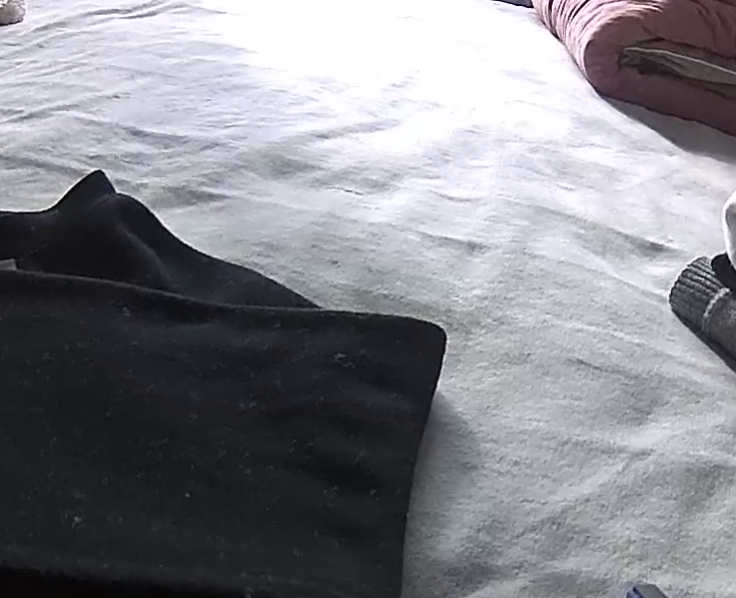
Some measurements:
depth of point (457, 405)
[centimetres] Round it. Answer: Depth: 23 cm.
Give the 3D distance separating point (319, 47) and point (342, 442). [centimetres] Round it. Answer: Just about 53 cm.
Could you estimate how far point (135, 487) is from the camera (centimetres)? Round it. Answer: Approximately 16 cm.
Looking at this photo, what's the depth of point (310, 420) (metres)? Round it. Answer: Point (310, 420) sits about 0.19 m away.
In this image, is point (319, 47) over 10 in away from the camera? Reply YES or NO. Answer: YES
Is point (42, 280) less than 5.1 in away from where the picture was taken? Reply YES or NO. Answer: NO
